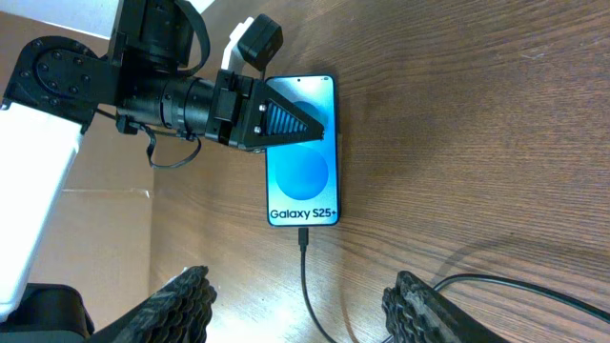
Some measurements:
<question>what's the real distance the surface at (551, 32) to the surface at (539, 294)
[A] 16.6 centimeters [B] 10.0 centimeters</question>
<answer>A</answer>
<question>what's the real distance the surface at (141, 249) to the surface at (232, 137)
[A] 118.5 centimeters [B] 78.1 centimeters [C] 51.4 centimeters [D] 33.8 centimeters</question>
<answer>B</answer>
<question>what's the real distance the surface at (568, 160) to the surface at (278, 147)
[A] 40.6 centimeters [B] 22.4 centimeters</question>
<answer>B</answer>
